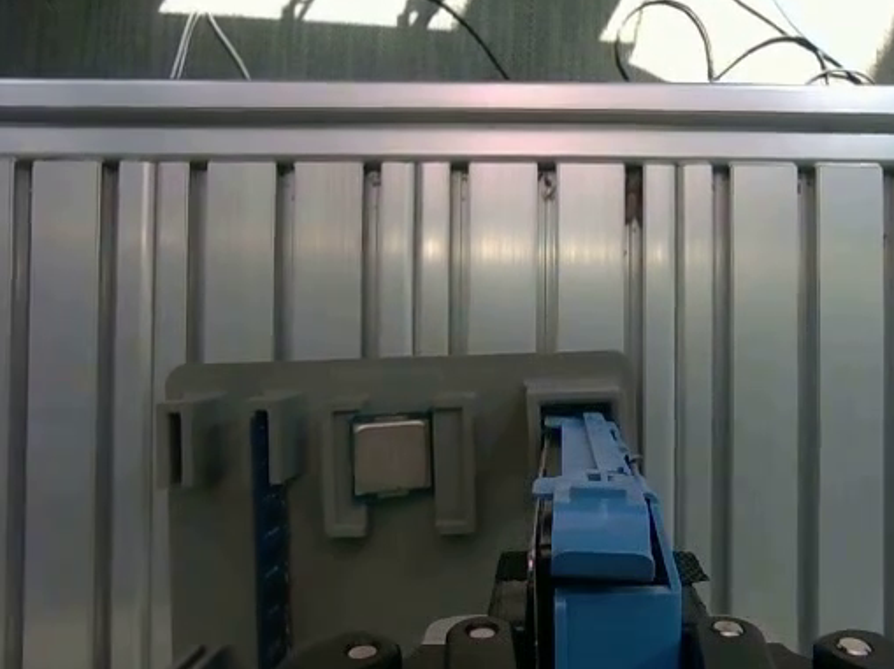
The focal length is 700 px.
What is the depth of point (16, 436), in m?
0.313
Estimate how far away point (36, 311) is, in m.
0.314
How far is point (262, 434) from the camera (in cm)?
28.4
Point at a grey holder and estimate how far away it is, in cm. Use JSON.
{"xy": [216, 589], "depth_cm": 30.3}
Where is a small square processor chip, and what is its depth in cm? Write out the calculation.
Location: (392, 452)
Endpoints: (392, 418), (392, 496)
Apparent size = 496 - 418 = 78 px
True size ≈ 3.3 cm
Distance = focal length * true size / apparent size = 700 * 3.3 / 78 = 29.6 cm
